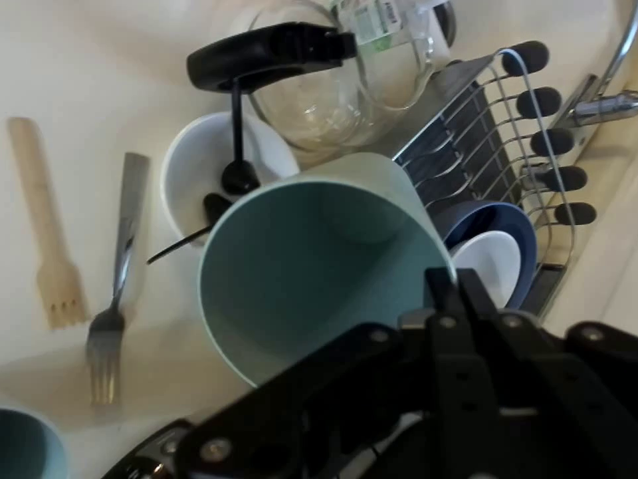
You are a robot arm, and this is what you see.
<question>Is the gap between the camera and pixel column 349, row 80 smaller than 300 mm? Reply YES or NO.</question>
<answer>NO</answer>
<question>Along the viewing direction, how far away is pixel column 253, row 24? (in mm)</question>
<answer>469</answer>
<question>Tell me if pixel column 634, row 239 is nearer to the camera than 1000 mm. Reply YES or NO.</question>
<answer>YES</answer>
<question>Based on this photo, what's the distance between pixel column 634, row 239 and pixel column 253, row 24? (in mm)</question>
<answer>622</answer>
<question>Depth to pixel column 619, row 166, please. (in mm)</question>
<answer>863</answer>
<question>How far are pixel column 619, row 166 and pixel column 561, row 25 from each other? (in mm)</question>
<answer>325</answer>
<question>Could you estimate how far pixel column 96, row 459 is from the camera? (in mm)</question>
<answer>410</answer>
<question>Now determine: pixel column 297, row 311 or pixel column 561, row 25, which is farther from the camera?</question>
<answer>pixel column 561, row 25</answer>
